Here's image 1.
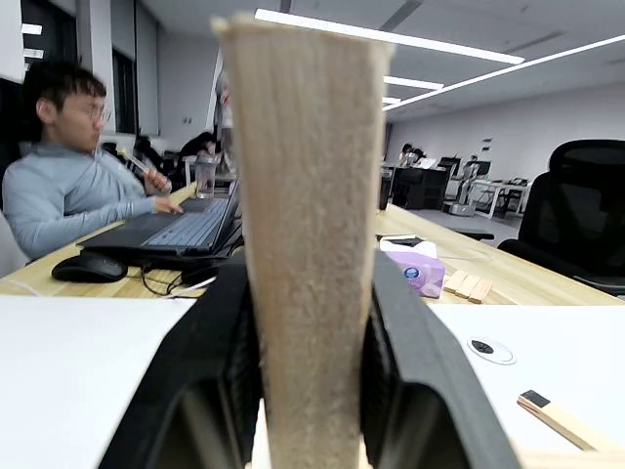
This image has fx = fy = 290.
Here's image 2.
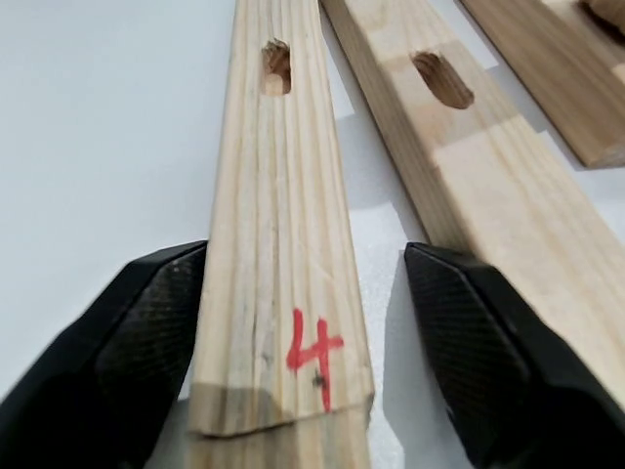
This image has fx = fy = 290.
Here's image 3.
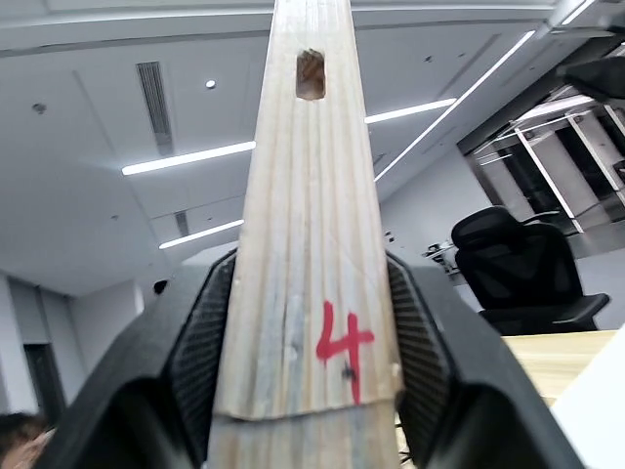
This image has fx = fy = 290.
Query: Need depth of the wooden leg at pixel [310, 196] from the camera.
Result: 8.2 centimetres
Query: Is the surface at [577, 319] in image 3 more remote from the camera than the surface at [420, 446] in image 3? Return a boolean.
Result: true
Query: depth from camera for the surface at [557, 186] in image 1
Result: 118.2 centimetres
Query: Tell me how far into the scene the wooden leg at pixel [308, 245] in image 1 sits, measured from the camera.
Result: 5.6 centimetres
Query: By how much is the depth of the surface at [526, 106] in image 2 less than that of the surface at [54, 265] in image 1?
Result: 41.8 centimetres
